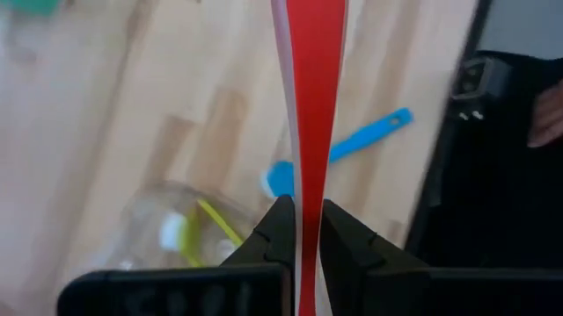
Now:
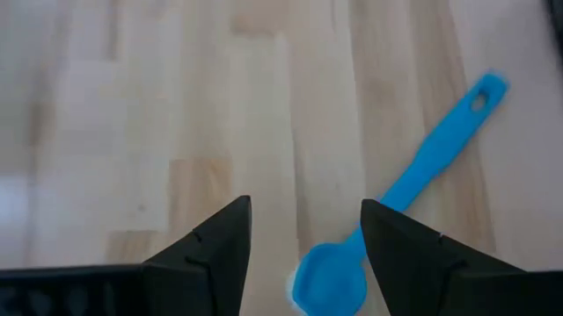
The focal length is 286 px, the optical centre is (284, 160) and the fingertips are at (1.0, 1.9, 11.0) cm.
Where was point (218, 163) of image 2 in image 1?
[245, 98]
